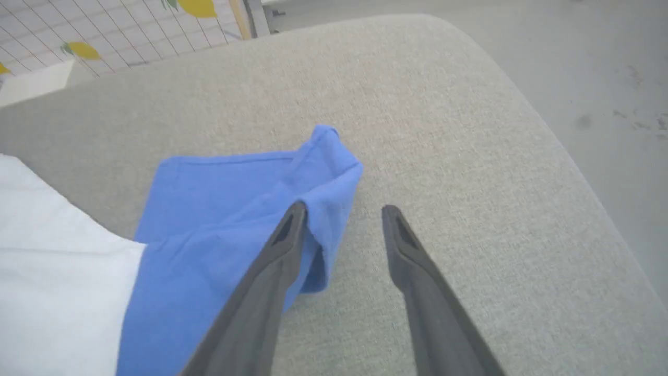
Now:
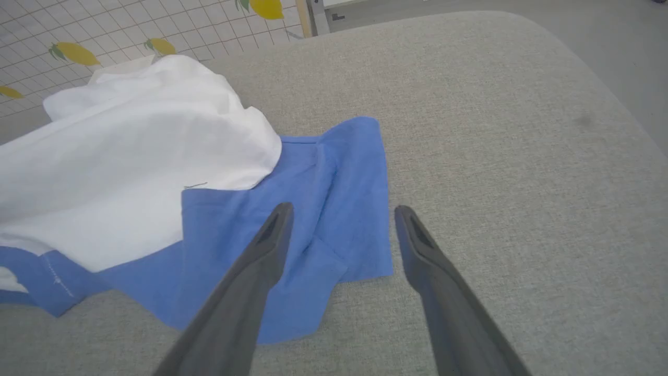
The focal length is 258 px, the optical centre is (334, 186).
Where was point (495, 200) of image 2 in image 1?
[406, 210]
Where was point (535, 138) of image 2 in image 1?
[444, 145]
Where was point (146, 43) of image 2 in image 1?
[63, 47]
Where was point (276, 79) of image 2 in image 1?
[190, 93]
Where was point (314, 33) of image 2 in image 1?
[252, 31]
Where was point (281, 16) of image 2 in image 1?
[214, 15]
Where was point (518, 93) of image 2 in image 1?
[430, 100]
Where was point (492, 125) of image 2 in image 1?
[405, 134]
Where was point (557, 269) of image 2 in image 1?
[462, 273]
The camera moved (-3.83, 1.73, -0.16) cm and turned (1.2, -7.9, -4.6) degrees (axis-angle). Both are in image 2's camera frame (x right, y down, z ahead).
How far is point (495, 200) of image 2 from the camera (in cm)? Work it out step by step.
In image 1: (406, 210)
Lens distortion: small
Without the rotation = (406, 210) rotated by (-1.2, 7.9, 4.6) degrees = (444, 224)
Disparity in x = 444 - 495 = -51 px
Pixels from centre = 444 - 334 = 110 px
Depth = (focal length · move right - pixels from centre · move ahead) / disparity = (258 · (-3.83) - 110 · (-0.16)) / (-51) = (-988.14 - (-17.6)) / (-51) = -970.54 / (-51) = 19.0 cm
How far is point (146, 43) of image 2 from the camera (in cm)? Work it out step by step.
In image 1: (63, 47)
Lens distortion: too large to triangulate
Estimated depth ≈ 74.4 cm
